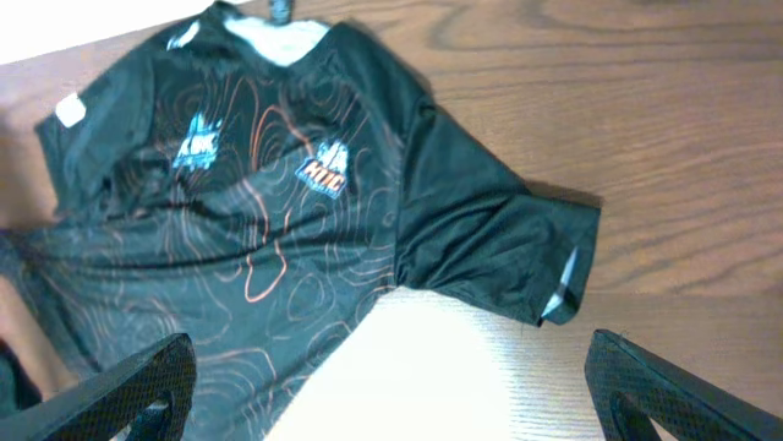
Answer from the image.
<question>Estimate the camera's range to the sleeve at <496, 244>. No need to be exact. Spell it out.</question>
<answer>three hundred eighty-five millimetres</answer>
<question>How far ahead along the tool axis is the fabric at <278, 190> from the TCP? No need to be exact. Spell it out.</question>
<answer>three hundred sixty-eight millimetres</answer>
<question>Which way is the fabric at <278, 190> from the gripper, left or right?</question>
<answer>left</answer>
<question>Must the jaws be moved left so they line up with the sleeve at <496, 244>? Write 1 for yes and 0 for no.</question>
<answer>0</answer>
